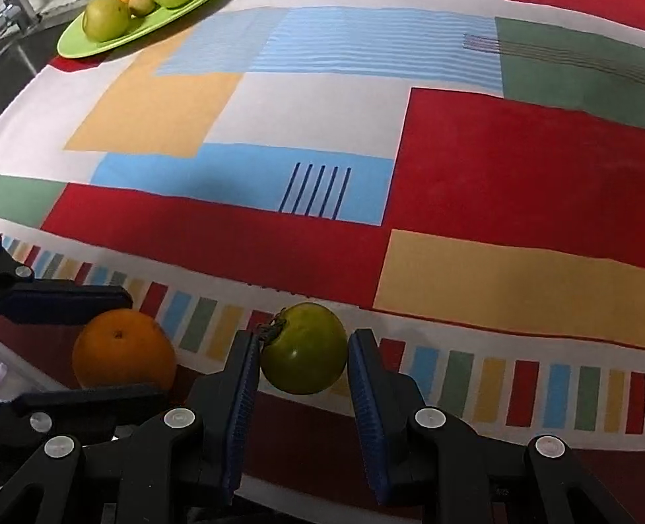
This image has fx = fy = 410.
Tell me the distance from the camera to the surface at (620, 373).
A) 0.076 m B) 0.128 m C) 0.360 m D) 0.215 m
=> B
Which sits further from the lens, the surface at (288, 311) or the surface at (96, 216)?
A) the surface at (288, 311) B) the surface at (96, 216)
=> B
What depth would a depth sensor at the camera report for the surface at (458, 103)?
A) 0.057 m B) 0.210 m C) 0.029 m D) 0.109 m
=> B
Estimate the distance between the camera and the surface at (109, 167).
A) 0.230 m B) 0.147 m
=> A
Report the depth value at the surface at (187, 59).
A) 0.279 m B) 0.588 m C) 1.240 m
=> A
Please report the distance between the lens and the surface at (539, 210).
A) 0.083 m B) 0.118 m C) 0.058 m D) 0.170 m
=> D
